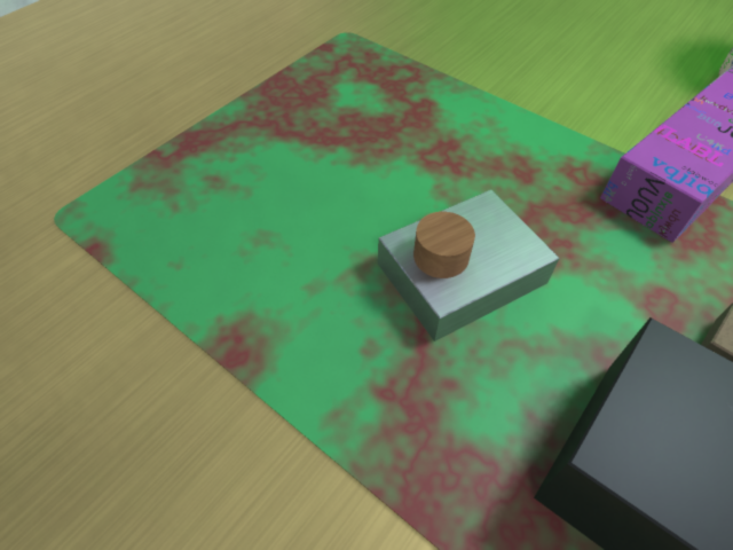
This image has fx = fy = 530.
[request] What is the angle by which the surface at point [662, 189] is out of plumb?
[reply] approx. 1 deg
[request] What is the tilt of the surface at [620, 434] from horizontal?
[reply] approx. 0 deg
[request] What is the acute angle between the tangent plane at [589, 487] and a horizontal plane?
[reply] approx. 90 deg
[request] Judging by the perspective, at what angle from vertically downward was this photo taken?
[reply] approx. 37 deg
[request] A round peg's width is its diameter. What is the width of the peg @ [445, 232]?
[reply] approx. 2.6 cm
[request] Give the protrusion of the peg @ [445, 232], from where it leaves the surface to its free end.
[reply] approx. 1.6 cm
